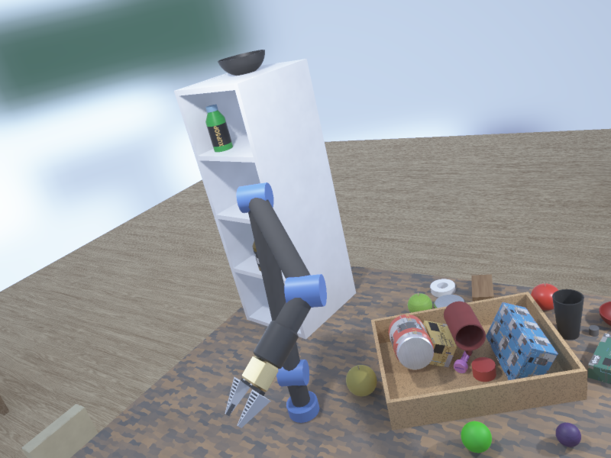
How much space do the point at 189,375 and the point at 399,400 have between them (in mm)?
625

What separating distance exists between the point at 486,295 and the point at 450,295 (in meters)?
0.098

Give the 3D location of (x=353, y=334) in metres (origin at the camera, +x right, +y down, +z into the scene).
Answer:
(0.133, 0.291, 1.410)

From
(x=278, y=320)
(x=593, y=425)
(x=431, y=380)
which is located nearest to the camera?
(x=278, y=320)

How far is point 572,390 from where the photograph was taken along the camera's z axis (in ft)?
3.392

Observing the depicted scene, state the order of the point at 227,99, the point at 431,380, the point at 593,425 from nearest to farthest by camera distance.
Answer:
1. the point at 593,425
2. the point at 431,380
3. the point at 227,99

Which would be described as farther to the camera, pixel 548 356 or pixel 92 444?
pixel 92 444

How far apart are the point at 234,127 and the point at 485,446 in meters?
1.013

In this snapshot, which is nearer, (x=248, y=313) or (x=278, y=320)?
(x=278, y=320)

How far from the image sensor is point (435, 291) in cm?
148.0

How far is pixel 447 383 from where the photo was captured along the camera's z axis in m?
1.164

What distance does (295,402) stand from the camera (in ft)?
3.777

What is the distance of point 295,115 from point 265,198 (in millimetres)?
383

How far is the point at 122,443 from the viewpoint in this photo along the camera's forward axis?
4.011 ft

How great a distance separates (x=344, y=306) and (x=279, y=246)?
674 mm

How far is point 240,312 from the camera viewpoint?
5.399 ft

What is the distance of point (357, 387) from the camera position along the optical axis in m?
1.158

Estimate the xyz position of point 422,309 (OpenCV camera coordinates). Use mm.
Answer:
(316, 217, 1380)

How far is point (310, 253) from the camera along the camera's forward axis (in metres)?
1.412

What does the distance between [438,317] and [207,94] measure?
2.772ft

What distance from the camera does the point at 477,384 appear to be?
1142 millimetres

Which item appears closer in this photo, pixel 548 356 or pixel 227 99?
pixel 548 356

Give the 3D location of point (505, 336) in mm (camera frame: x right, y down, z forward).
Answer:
(449, 240, 1148)
